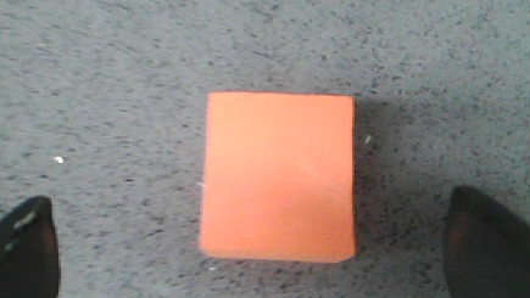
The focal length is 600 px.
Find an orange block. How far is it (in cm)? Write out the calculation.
Position in the image: (279, 153)
Edge pixels: (276, 259), (282, 94)
Size in the image = √((282 − 276)² + (259 − 94)²) = 165 px
Actual size ≈ 6.5 cm
Distance from the camera = focal length × actual size ÷ size in the image = 600 × 6.5 ÷ 165 = 23.6 cm
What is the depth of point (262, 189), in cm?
23.1
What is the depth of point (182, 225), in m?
0.28
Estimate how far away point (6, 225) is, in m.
0.10
